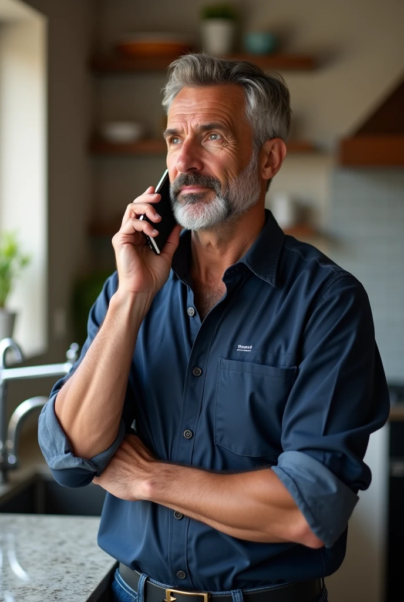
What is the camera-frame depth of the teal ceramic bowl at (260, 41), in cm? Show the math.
Edges: (243, 43), (277, 43)
True size parallel to the image plane ≈ 17.2 cm
Size in the image = 277 − 243 = 34 px
Focal length ≈ 710 px
Depth = focal length × true size ÷ size in the image = 710 × 17.2 ÷ 34 = 359.2 cm
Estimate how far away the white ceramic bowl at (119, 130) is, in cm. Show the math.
Edges: (101, 132), (143, 132)
True size parallel to the image plane ≈ 22.8 cm
Size in the image = 143 − 101 = 42 px
Depth = focal length × true size ÷ size in the image = 710 × 22.8 ÷ 42 = 385.4 cm
